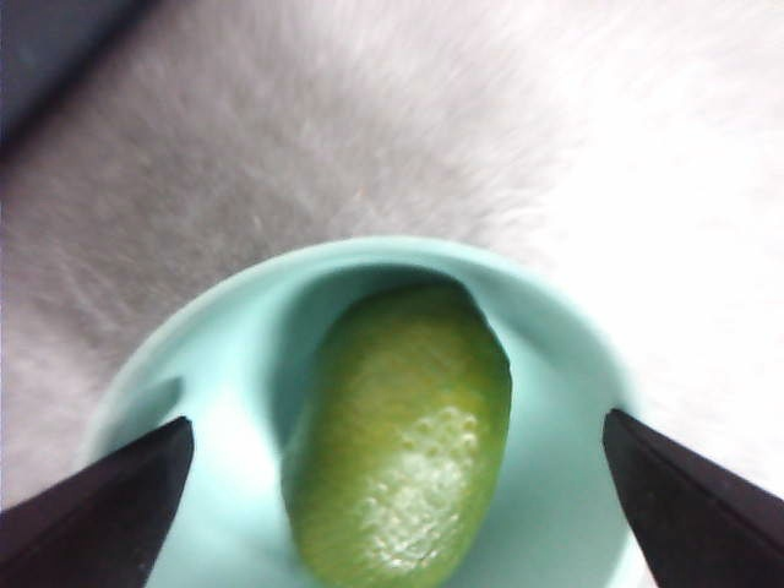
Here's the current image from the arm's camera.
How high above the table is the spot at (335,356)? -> 3.1 cm
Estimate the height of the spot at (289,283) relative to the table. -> 0.0 cm
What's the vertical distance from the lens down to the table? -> 15.4 cm
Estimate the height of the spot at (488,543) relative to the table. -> 2.3 cm
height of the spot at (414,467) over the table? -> 4.8 cm
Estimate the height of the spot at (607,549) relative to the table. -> 4.5 cm
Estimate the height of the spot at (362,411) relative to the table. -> 4.4 cm
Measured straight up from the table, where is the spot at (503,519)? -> 2.2 cm
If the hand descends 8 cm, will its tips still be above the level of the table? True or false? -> false
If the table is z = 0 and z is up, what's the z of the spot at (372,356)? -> 3.8 cm
